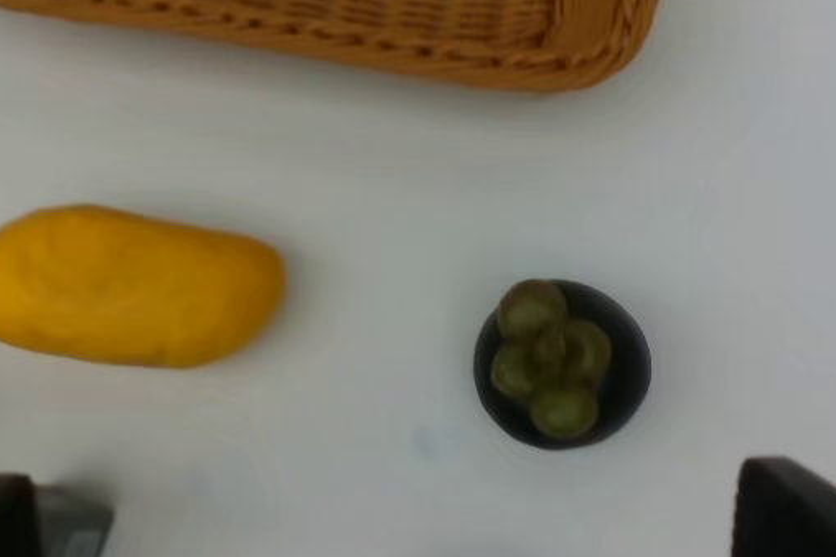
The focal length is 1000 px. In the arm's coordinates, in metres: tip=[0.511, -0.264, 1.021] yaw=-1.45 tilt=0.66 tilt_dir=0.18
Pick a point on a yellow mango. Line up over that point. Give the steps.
Yellow mango: pixel (84, 282)
Spot straight below the gripper: (371, 522)
Error right in the image ≈ -0.107 m
Error up in the image ≈ 0.088 m
Image right, in the arm's axes = (cos(yaw), sin(yaw)) = (cos(-1.45), sin(-1.45)) = (0.121, -0.993)
Image up, in the arm's axes = (-sin(yaw), cos(yaw)) = (0.993, 0.121)
Move = error right × image right + error up × image up = -0.107 × (0.121, -0.993) + 0.088 × (0.993, 0.121) = (0.074, 0.117) m
New position = tip + move = (0.511, -0.264) + (0.074, 0.117) = (0.585, -0.147) m
Length of the move = √(0.074² + 0.117²) = 0.138 m
Lined up already (within 0.02 m)? 0.138 ≥ 0.02, so no
